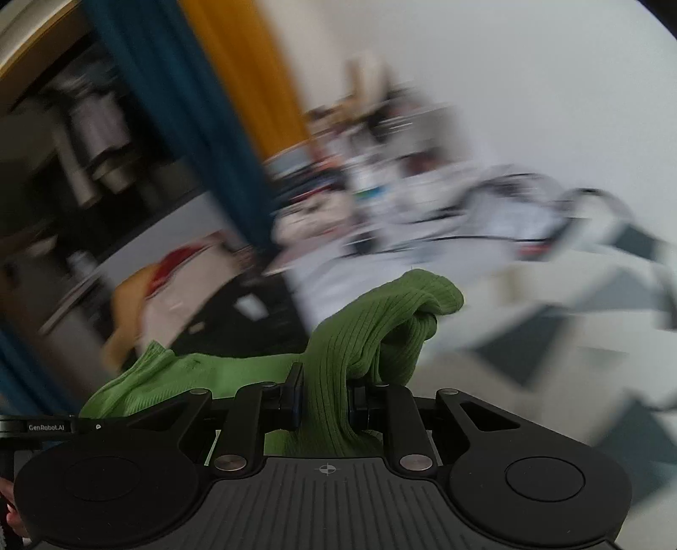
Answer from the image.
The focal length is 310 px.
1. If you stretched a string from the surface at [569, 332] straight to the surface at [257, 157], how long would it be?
Straight line: 1.24 meters.
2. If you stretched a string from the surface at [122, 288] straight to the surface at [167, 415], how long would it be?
Straight line: 2.13 meters.
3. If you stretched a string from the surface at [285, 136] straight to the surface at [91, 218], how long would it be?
Straight line: 2.42 meters.
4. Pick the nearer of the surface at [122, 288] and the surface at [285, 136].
The surface at [285, 136].
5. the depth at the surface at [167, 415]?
The camera is 0.08 meters from the surface at [167, 415].
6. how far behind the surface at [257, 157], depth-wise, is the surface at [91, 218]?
My estimate is 1.21 meters.
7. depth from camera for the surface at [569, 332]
I'd estimate 0.27 meters.
